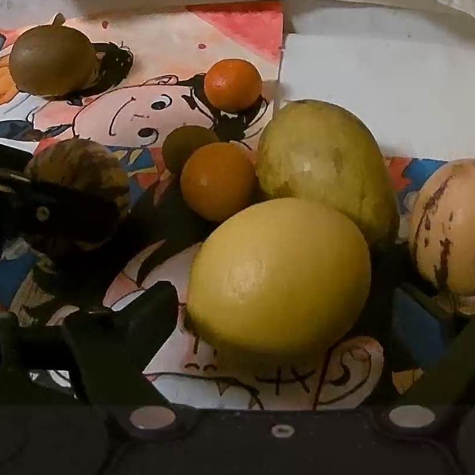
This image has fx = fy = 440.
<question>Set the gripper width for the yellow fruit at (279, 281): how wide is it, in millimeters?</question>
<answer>58 millimeters</answer>
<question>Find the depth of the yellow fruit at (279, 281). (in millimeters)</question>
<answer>128 millimeters</answer>
